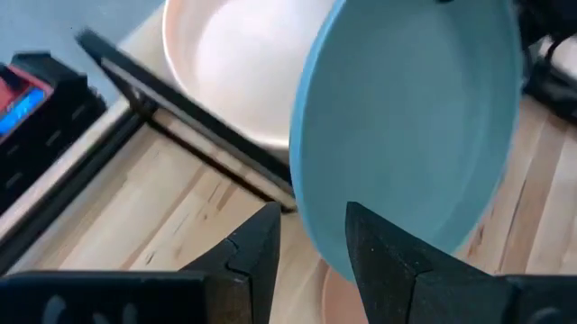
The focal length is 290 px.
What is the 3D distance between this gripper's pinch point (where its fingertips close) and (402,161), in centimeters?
10.2

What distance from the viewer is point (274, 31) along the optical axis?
260 millimetres

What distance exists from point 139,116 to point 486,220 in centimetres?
49.3

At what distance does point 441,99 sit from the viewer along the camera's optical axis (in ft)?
0.64

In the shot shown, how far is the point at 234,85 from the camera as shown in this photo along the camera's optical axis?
0.24 meters

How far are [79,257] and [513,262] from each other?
0.56m

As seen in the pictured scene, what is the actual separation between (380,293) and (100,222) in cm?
34.4

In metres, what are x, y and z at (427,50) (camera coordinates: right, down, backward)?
(0.085, -0.071, -0.180)

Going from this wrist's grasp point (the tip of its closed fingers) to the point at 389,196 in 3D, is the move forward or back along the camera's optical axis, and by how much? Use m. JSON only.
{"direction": "forward", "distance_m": 0.076}

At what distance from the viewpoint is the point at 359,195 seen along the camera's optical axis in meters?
0.17

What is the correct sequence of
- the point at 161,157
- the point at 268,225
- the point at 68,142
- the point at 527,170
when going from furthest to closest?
the point at 68,142 > the point at 527,170 > the point at 161,157 > the point at 268,225

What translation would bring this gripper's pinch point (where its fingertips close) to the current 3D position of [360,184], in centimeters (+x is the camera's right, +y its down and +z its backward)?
(3.0, -0.8, -5.8)

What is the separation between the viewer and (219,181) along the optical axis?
36.2cm

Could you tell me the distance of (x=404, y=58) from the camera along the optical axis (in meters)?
0.17

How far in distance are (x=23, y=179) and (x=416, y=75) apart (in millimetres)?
1075

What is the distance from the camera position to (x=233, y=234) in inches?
3.03

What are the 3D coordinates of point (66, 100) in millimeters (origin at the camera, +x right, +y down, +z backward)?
(-647, -185, -834)

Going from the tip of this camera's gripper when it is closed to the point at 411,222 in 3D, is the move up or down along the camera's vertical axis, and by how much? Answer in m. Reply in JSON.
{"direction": "down", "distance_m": 0.021}

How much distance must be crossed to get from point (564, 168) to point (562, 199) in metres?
0.06

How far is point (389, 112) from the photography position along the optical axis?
0.568 ft

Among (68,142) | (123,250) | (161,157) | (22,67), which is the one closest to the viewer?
(123,250)

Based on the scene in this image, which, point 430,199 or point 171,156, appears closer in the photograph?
point 430,199

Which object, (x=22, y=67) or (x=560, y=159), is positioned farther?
(x=22, y=67)

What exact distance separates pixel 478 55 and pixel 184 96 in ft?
0.66

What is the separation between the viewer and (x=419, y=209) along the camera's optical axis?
204 millimetres

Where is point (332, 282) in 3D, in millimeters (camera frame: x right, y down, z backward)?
(51, 145, -357)

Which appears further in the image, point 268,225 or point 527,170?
point 527,170
